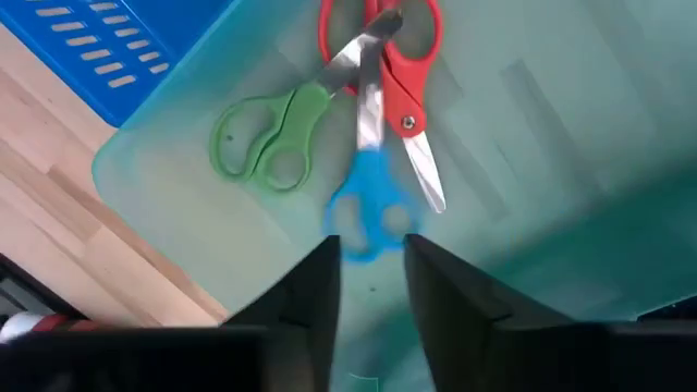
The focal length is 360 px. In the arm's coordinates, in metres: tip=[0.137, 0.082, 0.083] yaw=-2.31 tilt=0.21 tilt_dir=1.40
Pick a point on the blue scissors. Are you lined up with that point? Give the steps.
Blue scissors: pixel (371, 185)
Going straight down, the gripper lands at: (396, 151)
Error right in the image ≈ -0.013 m
Error up in the image ≈ -0.020 m
Image right, in the arm's axes = (cos(yaw), sin(yaw)) = (cos(-2.31), sin(-2.31)) = (-0.674, -0.739)
Image up, in the arm's axes = (-sin(yaw), cos(yaw)) = (0.739, -0.674)
Move = error right · image right + error up · image up = -0.013 · (-0.674, -0.739) + (-0.020) · (0.739, -0.674) = (-0.006, 0.023) m
Goal = tip + move = (0.137, 0.082) + (-0.006, 0.023) = (0.131, 0.105) m
Distance to move = √((-0.006)² + 0.023²) = 0.024 m
Lined up (within 0.02 m)? 0.024 ≥ 0.02, so no
